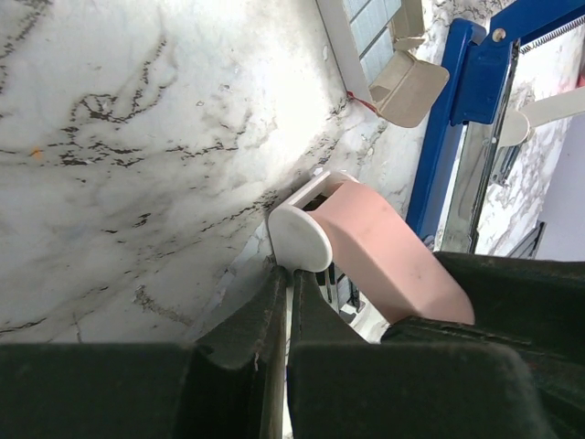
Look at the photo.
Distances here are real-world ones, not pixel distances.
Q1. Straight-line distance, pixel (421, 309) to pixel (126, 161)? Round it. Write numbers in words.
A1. Nine centimetres

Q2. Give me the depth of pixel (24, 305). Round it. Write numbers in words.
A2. Nine centimetres

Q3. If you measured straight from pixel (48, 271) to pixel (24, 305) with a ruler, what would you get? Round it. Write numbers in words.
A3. One centimetre

